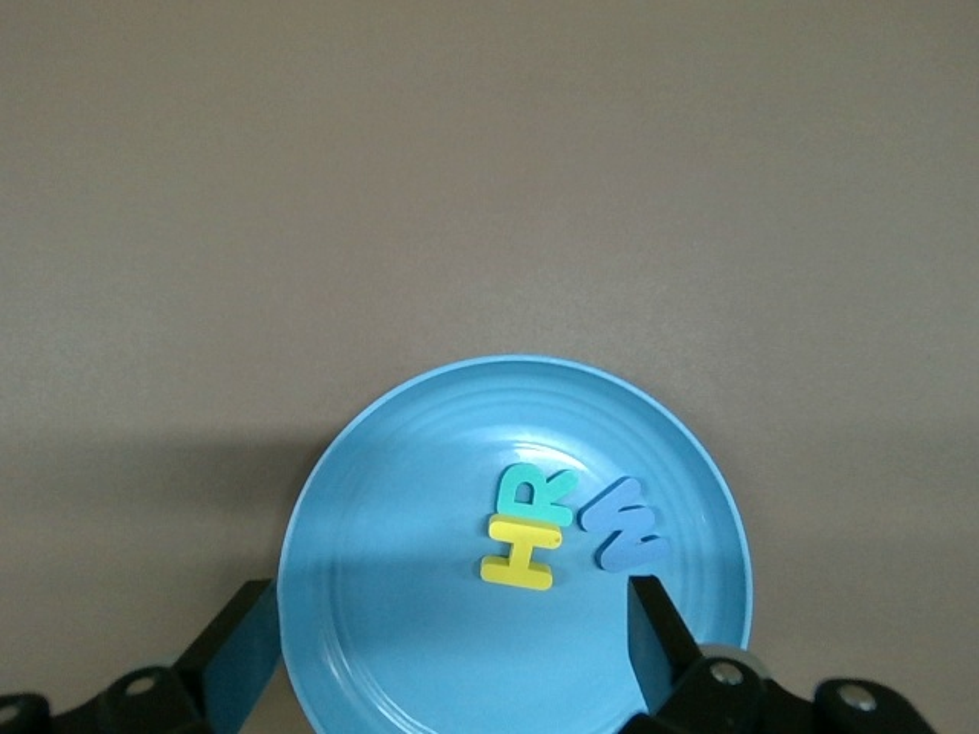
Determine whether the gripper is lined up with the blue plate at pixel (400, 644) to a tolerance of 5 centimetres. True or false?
false
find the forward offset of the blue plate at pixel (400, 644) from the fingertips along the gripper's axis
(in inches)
roughly 3.4 inches
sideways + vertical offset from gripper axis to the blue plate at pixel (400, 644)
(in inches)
1.1 inches to the left, 2.8 inches down
